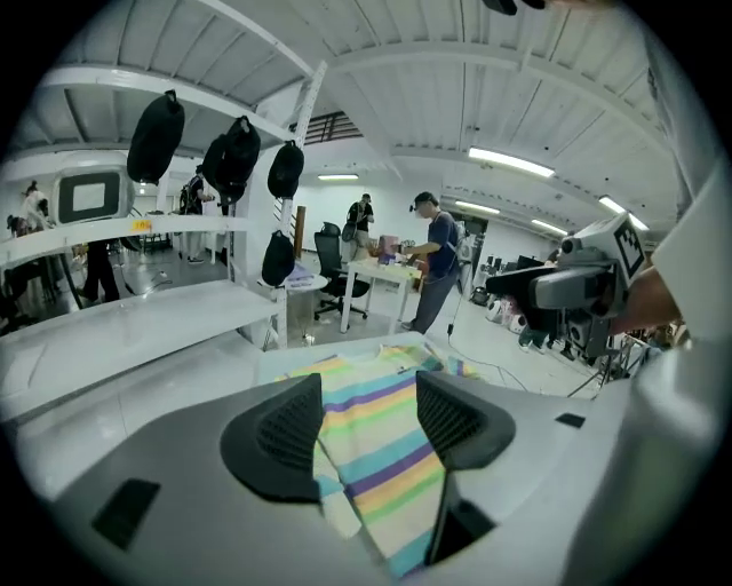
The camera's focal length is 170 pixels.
**Find the depth of the desk at (389, 272). Reply in plain English.**
Looking through the camera, the desk at (389, 272) is about 1.47 m away.

**Find the depth of point (331, 228). Reply in plain English.**
Looking through the camera, point (331, 228) is about 1.98 m away.

**Find the depth of point (371, 253). Reply in plain English.**
Looking through the camera, point (371, 253) is about 1.66 m away.

**Find the depth of point (397, 197). Reply in plain English.**
Looking through the camera, point (397, 197) is about 4.01 m away.

**Find the depth of point (221, 188). Reply in plain English.**
Looking through the camera, point (221, 188) is about 0.41 m away.

**Find the depth of point (376, 297). Reply in plain English.**
Looking through the camera, point (376, 297) is about 3.09 m away.

**Tell which is farther away: point (249, 295) or point (344, 140). Reply in plain English.**
Of point (249, 295) and point (344, 140), the one with the larger depth is point (344, 140).

